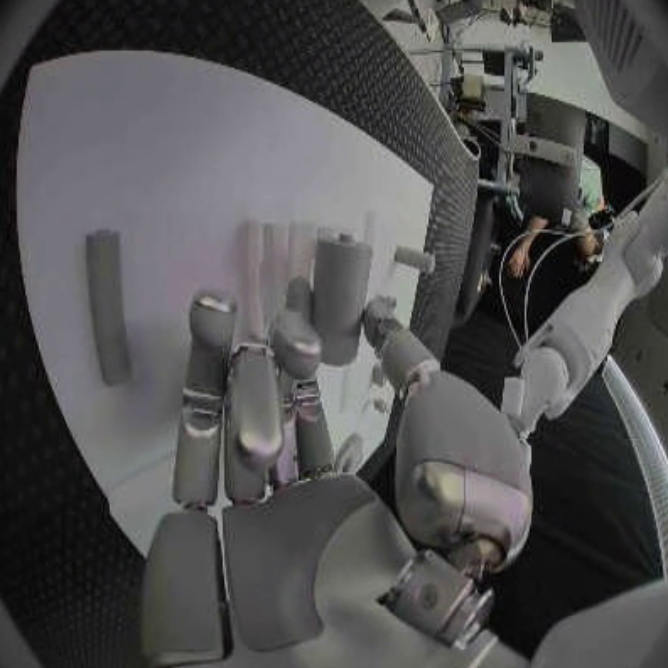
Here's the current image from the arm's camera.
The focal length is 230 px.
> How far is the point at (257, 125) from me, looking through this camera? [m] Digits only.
0.100
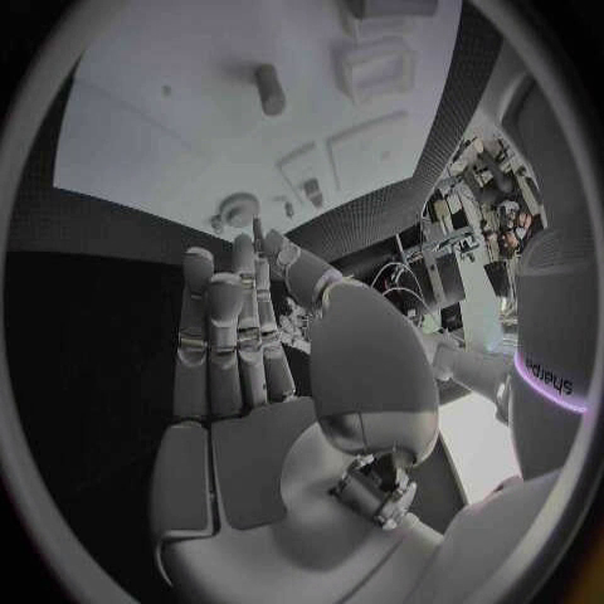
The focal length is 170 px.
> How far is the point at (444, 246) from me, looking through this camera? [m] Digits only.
1.067
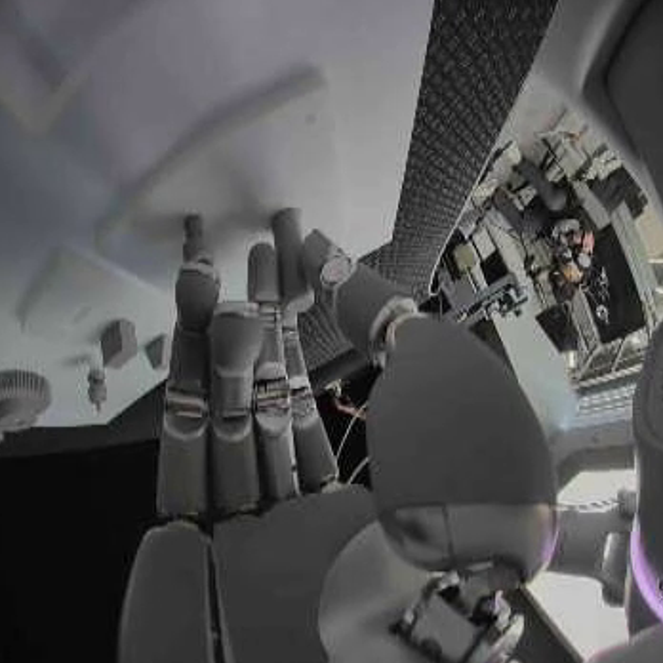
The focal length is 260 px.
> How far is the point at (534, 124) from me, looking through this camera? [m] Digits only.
1.404
